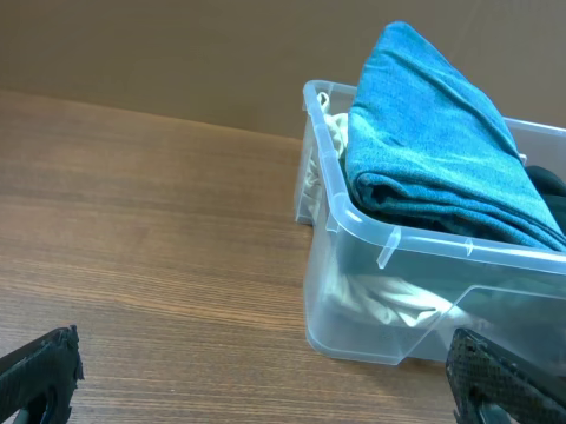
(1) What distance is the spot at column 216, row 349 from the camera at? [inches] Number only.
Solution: 11.0
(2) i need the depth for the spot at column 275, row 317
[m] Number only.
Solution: 0.314
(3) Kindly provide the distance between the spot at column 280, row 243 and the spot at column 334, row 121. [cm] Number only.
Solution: 13.1
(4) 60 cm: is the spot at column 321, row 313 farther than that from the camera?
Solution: No.
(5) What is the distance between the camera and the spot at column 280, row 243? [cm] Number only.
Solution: 39.4
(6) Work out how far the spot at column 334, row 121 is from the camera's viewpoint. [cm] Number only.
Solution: 36.3
